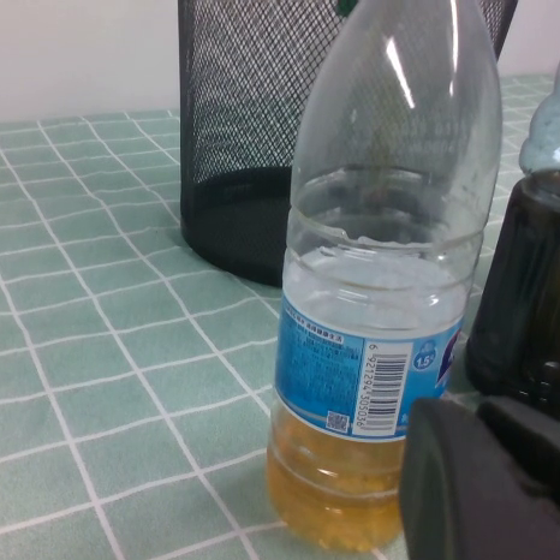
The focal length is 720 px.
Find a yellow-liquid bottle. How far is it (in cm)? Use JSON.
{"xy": [386, 302], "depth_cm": 22.7}
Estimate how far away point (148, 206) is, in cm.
55.8
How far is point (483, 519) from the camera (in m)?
0.073
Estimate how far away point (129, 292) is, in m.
0.448
